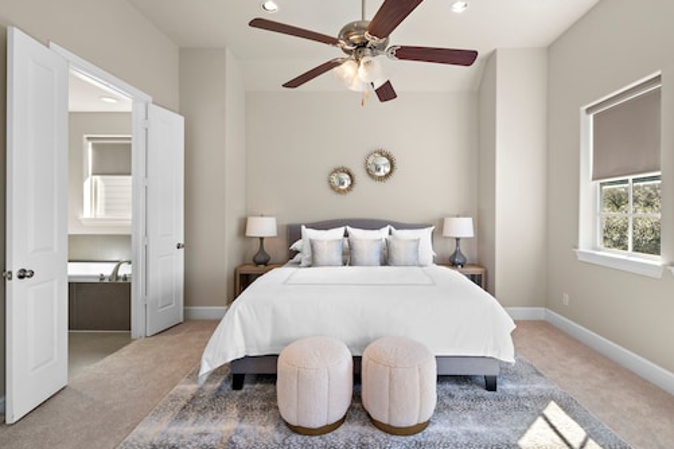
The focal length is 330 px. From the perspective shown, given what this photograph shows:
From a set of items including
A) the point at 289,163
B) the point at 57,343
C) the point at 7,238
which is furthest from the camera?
the point at 289,163

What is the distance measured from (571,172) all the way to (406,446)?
10.1 ft

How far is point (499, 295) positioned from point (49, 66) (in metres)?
4.48

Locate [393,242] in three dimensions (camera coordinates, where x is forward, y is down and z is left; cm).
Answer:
(365, 20, -65)

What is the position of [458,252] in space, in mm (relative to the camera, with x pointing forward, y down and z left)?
(3991, 337, -1520)

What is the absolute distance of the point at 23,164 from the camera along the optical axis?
7.12ft

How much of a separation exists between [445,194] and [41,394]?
419 centimetres

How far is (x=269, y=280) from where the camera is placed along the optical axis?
2843 millimetres

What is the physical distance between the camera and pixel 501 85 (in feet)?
11.9

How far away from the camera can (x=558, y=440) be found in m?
1.76

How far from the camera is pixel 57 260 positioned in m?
2.45

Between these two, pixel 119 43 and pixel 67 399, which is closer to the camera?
pixel 67 399

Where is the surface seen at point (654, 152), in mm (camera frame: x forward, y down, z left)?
(2349, -560, -2473)

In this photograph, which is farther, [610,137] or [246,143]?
[246,143]

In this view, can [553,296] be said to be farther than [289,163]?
No

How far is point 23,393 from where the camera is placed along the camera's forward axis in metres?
2.23

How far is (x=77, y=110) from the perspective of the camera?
16.9ft

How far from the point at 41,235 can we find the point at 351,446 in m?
2.34

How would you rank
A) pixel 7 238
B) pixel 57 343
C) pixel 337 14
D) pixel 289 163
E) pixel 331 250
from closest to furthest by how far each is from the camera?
pixel 7 238 → pixel 57 343 → pixel 337 14 → pixel 331 250 → pixel 289 163

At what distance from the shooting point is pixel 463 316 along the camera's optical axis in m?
2.23

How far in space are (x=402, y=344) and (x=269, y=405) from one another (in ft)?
3.17

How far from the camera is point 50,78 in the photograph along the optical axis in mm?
2353

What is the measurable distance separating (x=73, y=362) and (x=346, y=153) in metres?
3.46
